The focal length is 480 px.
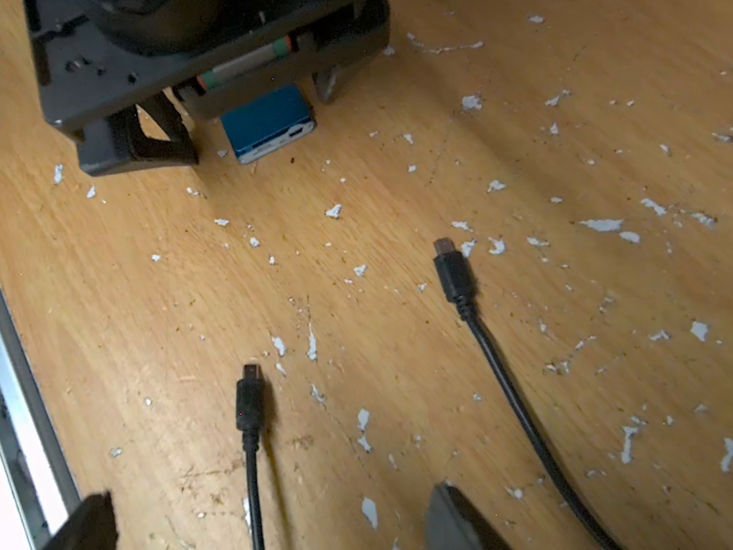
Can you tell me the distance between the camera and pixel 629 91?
23.6cm

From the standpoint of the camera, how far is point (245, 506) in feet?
0.611

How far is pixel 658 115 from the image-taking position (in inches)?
9.13

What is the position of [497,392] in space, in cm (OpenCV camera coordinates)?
(4.5, 4.0, 19.9)

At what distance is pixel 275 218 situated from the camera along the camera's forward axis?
22.1cm

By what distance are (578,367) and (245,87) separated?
0.152m

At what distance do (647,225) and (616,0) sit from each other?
0.108m

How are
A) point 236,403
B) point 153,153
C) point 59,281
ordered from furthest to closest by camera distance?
point 59,281 → point 236,403 → point 153,153

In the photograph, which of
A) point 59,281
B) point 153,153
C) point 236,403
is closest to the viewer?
point 153,153

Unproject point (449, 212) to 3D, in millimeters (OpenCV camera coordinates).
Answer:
(33, -26, 220)

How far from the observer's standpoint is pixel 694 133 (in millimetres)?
229

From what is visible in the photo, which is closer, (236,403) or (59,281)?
(236,403)

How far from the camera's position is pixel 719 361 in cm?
20.2

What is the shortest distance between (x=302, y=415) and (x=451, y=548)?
0.393 feet

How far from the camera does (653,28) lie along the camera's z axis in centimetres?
24.6

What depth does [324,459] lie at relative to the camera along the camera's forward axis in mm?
191

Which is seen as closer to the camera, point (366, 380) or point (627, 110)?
point (366, 380)

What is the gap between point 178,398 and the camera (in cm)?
19.7

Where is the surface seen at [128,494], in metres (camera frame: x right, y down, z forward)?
(-0.098, 0.084, 0.187)

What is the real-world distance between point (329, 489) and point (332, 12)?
0.507ft

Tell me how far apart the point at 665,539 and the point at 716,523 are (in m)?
0.016

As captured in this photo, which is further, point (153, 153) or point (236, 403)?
point (236, 403)

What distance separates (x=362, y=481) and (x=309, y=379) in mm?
40
